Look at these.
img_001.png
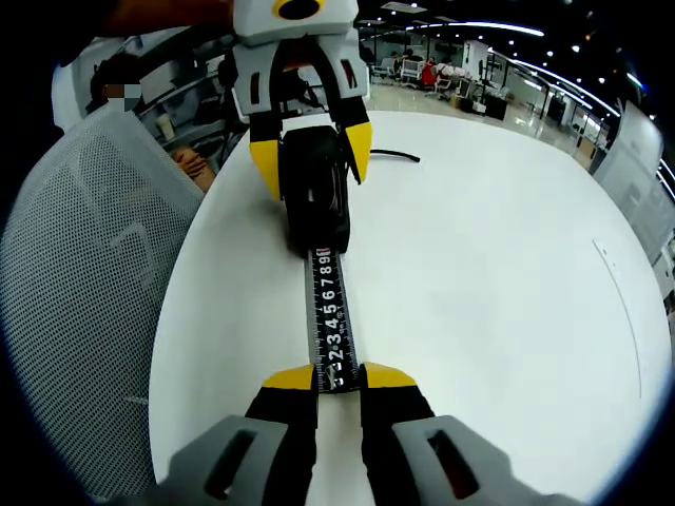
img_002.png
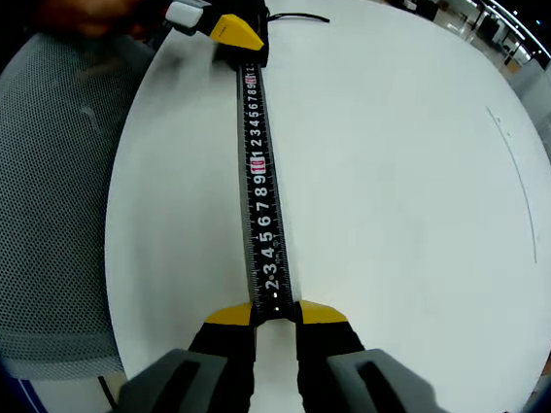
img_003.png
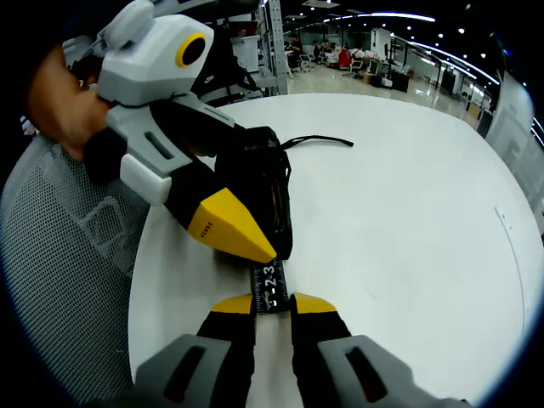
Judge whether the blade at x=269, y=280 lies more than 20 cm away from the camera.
No.
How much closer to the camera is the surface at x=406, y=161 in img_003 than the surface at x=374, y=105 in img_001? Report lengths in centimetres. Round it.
259
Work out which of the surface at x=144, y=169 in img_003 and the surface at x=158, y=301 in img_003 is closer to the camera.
surface at x=144, y=169 in img_003
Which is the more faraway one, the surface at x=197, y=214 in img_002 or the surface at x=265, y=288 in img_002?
surface at x=197, y=214 in img_002
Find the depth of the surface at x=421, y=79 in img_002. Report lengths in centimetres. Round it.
19
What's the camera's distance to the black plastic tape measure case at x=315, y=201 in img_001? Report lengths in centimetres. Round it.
14
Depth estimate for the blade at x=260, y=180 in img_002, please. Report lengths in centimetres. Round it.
14
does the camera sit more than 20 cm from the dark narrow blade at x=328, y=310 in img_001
No.
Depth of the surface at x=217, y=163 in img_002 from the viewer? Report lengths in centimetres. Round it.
16
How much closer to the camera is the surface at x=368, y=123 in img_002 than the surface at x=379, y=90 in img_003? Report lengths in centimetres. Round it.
258
